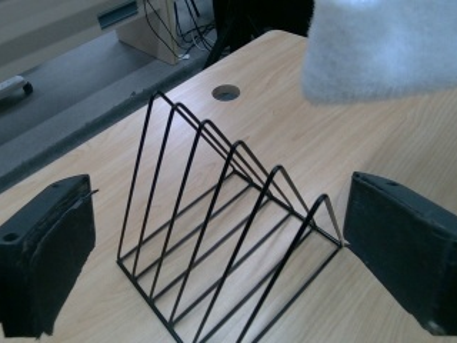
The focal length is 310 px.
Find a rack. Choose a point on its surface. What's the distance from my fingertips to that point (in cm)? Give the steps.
Where the fingertips would meet: at (213, 192), depth ≈ 11.4 cm
Rack: at (222, 223), depth ≈ 36.9 cm
Forward = object depth - fingertip depth = 36.9 - 11.4 = 25.5 cm
Right of the fingertips ≈ 3.2 cm
Down from the fingertips ≈ 5.4 cm
Total distance = √(forward² + right² + down²) = √(25.5² + 3.2² + 5.4²) = 26.3 cm
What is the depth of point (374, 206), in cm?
7.5
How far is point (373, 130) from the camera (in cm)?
44.2
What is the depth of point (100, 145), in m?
0.489
